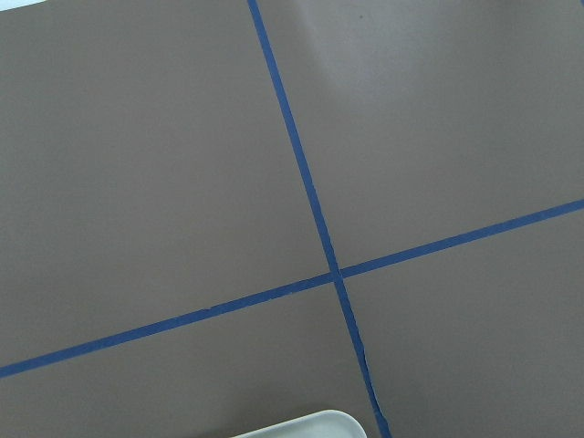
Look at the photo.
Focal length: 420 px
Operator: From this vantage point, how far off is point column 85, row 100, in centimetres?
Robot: Approximately 46.9 centimetres
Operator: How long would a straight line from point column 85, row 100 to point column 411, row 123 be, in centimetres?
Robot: Approximately 36.3 centimetres
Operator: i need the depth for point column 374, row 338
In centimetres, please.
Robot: Approximately 42.3 centimetres
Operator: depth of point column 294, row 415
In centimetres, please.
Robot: Approximately 40.6 centimetres
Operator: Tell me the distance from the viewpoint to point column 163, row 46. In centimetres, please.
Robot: Approximately 48.6 centimetres
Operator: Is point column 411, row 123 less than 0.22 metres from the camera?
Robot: No
